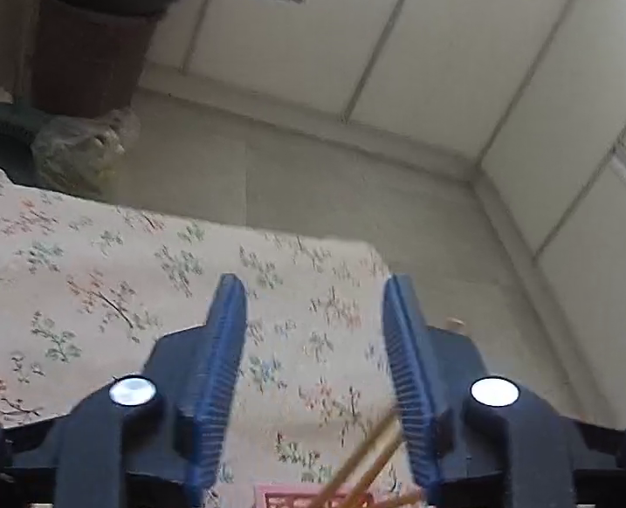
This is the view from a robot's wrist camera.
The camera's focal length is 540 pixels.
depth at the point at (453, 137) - 1.35 metres
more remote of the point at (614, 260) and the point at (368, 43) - the point at (368, 43)
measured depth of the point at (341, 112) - 1.27 metres
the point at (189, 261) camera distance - 0.50 metres
